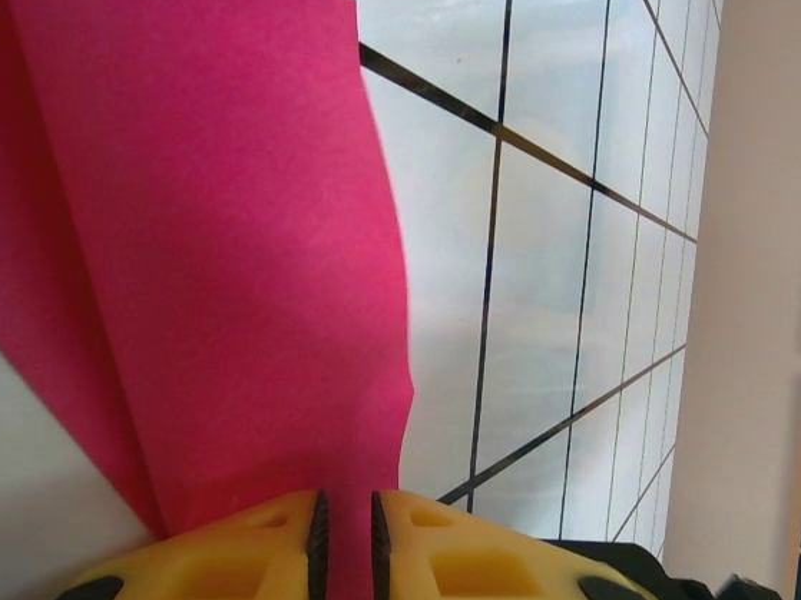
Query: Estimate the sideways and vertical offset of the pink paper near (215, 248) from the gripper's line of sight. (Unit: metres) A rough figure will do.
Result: 0.02 m left, 0.04 m up
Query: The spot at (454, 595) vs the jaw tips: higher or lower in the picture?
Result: lower
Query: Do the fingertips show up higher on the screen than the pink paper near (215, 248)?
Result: no
